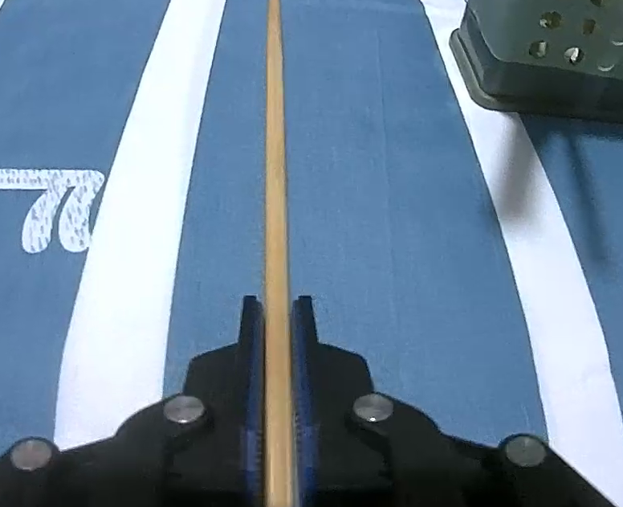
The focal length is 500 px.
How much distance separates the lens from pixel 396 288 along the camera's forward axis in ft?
0.474

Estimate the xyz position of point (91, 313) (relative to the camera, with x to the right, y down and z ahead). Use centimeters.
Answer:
(-6.2, 1.8, 13.0)

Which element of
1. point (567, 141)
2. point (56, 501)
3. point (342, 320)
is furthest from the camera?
point (567, 141)

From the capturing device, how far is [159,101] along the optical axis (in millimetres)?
179

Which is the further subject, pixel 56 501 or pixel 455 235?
pixel 455 235

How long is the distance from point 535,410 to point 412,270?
57 millimetres

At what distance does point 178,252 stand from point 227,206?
2.3 centimetres

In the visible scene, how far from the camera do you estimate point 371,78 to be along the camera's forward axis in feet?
0.645

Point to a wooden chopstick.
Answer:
(274, 151)

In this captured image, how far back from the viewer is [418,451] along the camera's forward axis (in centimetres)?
7.5

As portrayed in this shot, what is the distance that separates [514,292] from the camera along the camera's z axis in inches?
5.77

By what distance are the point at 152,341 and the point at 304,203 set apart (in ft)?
0.213

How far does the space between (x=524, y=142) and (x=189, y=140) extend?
0.132 metres

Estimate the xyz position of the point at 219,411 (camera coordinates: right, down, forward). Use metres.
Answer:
(-0.016, 0.029, 0.085)

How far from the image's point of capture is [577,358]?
13.5 cm

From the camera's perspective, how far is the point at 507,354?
0.135 m

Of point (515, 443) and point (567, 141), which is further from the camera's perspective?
point (567, 141)

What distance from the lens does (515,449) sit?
2.87 inches
